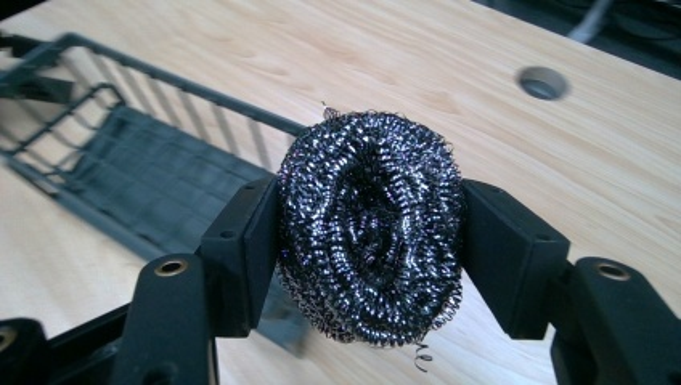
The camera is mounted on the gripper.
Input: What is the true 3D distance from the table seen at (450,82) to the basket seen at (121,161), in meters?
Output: The actual distance between the table seen at (450,82) and the basket seen at (121,161) is close to 0.297 meters.
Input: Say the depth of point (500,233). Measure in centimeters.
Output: The camera sees point (500,233) at a depth of 7.9 centimeters.
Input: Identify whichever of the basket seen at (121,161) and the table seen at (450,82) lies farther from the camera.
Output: Between the basket seen at (121,161) and the table seen at (450,82), the more distant from the lens is the table.
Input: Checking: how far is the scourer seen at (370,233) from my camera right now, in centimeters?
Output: The depth of the scourer seen at (370,233) is 8.8 centimeters.
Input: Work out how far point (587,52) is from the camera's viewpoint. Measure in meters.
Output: Along the camera's viewing axis, point (587,52) is 0.364 meters out.
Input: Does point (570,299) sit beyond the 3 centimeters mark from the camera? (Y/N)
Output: Y
